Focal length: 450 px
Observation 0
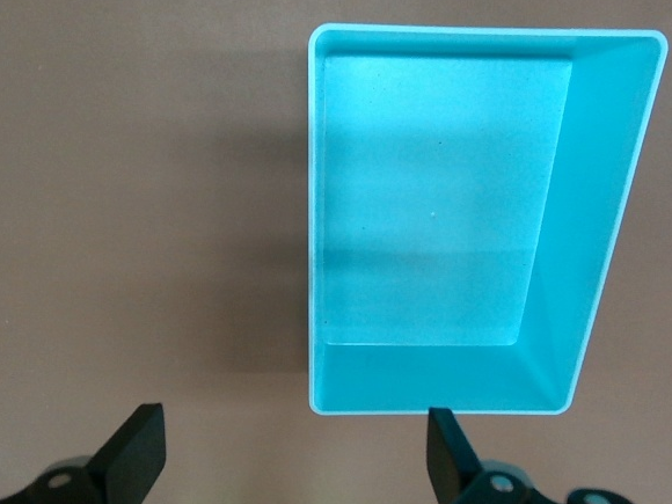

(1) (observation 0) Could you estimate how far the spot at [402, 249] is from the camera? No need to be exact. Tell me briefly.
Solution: Its depth is about 46 centimeters.
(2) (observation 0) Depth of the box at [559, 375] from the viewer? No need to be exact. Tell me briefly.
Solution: Roughly 42 centimeters from the viewpoint.
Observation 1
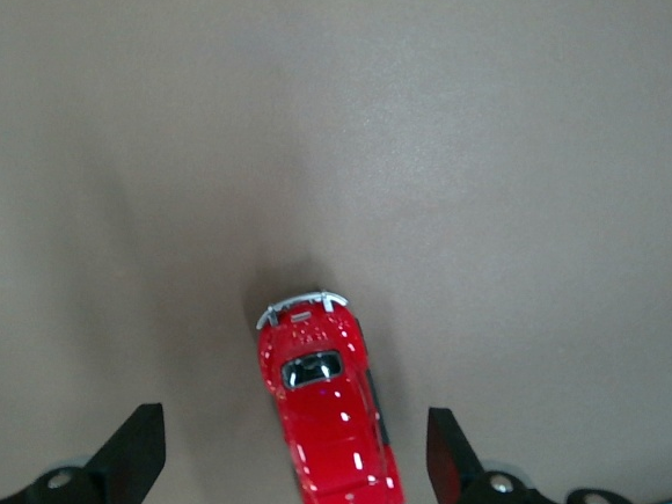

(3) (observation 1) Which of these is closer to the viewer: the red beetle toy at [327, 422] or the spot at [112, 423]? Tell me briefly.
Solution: The red beetle toy at [327, 422] is nearer the lens.
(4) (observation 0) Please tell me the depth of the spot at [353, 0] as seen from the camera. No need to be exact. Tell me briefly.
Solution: It's 38 centimeters away.
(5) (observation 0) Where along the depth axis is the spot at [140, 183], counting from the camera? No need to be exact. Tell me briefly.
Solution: 43 centimeters or so.
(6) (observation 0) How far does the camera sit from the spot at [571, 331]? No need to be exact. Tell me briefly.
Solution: Estimated at 40 centimeters.
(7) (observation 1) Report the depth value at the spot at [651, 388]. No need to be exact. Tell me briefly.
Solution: Roughly 22 centimeters from the viewpoint.
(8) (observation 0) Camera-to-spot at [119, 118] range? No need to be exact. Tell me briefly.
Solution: It's 41 centimeters away.
